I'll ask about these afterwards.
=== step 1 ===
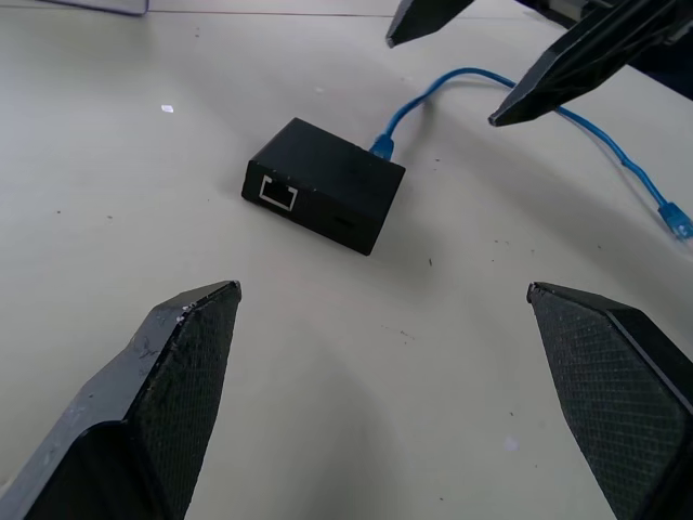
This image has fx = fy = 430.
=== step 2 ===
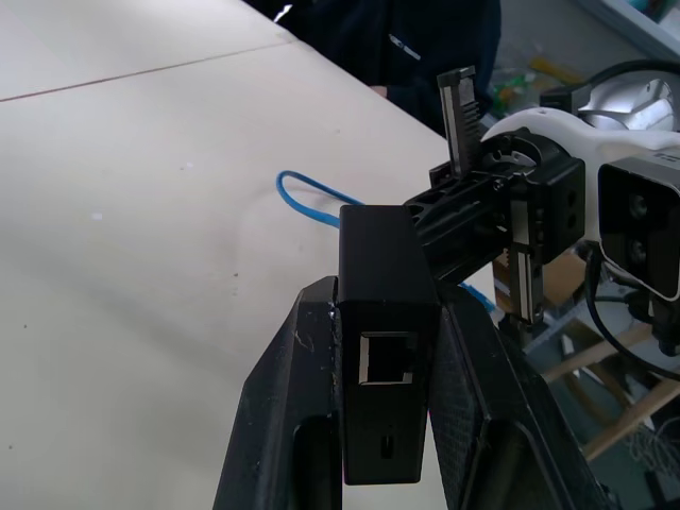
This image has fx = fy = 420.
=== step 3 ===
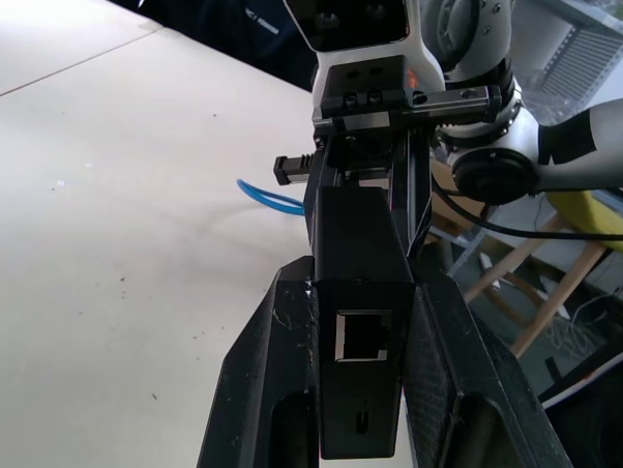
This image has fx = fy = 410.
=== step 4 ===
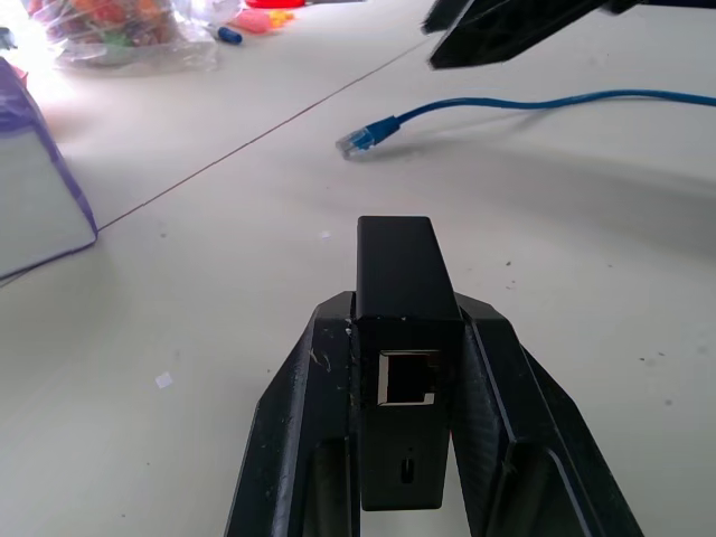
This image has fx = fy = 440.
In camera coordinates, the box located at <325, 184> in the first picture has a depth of 165 millimeters.
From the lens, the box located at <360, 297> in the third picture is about 77 millimeters away.
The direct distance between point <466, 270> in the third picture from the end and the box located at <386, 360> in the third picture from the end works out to 78 millimeters.
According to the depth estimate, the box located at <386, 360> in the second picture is 82 millimeters from the camera.
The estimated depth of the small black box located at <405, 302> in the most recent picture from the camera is 77 millimeters.
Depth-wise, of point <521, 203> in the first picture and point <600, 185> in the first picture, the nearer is point <521, 203> in the first picture.
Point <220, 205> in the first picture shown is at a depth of 163 millimeters.
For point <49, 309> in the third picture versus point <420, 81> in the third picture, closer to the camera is point <420, 81> in the third picture.
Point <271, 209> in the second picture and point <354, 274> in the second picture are 232 millimeters apart.
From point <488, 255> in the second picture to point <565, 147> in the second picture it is 54 millimeters.
